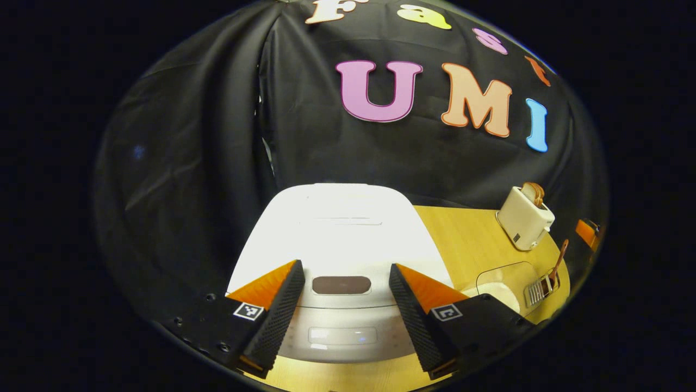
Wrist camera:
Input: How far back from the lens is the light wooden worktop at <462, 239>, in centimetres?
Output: Approximately 41.8 centimetres
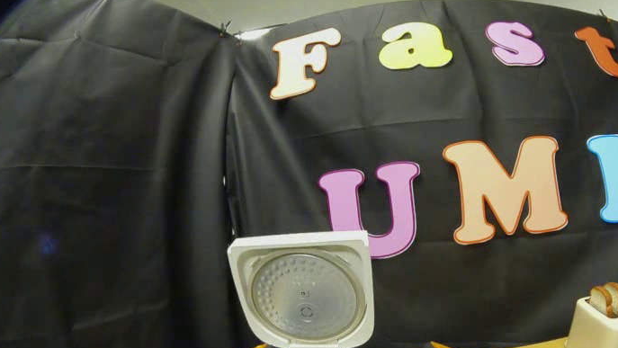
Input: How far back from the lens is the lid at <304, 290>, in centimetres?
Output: Approximately 41.8 centimetres
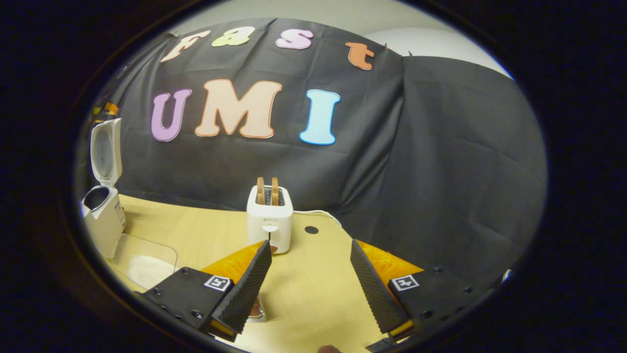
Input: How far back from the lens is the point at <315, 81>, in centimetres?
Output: Approximately 64.2 centimetres
